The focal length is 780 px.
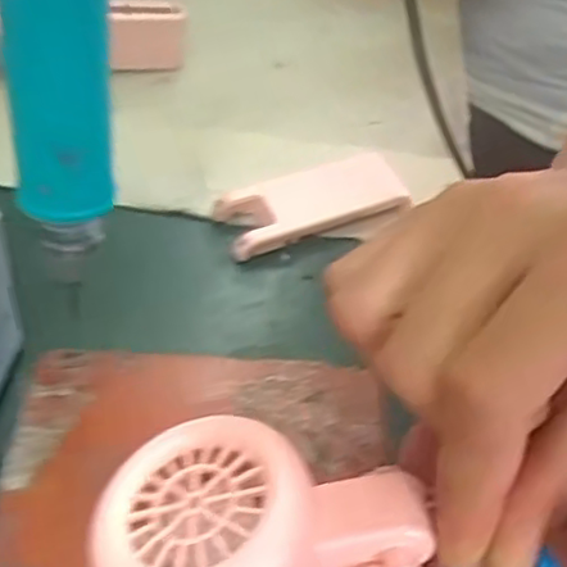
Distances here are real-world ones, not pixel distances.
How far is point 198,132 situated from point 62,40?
0.739 feet

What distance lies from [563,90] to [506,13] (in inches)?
3.52

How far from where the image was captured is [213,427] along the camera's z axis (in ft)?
0.72

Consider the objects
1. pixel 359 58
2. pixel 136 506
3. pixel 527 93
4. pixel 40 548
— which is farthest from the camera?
pixel 527 93

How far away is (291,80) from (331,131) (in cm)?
5.9

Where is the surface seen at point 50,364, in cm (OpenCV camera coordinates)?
(-8.6, 3.0, 29.7)

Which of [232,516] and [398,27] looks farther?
[398,27]

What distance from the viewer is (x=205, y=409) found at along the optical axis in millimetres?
294

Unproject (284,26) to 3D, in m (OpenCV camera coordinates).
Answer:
(0.001, -0.190, 0.560)

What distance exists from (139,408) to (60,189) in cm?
8.4

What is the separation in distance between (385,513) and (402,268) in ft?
0.21

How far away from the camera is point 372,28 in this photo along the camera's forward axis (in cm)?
57.0

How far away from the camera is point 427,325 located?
196 millimetres

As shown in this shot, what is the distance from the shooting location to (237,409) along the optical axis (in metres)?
0.29

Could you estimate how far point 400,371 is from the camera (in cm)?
19.5

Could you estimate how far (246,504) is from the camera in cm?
20.0

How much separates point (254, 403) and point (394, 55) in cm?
33.8

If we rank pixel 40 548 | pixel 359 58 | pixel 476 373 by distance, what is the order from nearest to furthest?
pixel 476 373
pixel 40 548
pixel 359 58

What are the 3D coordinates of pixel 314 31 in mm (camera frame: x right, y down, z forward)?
(23, -185, 558)

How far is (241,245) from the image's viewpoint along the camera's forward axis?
0.40 meters

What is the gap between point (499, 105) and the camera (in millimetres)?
729

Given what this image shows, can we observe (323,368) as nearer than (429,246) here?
No
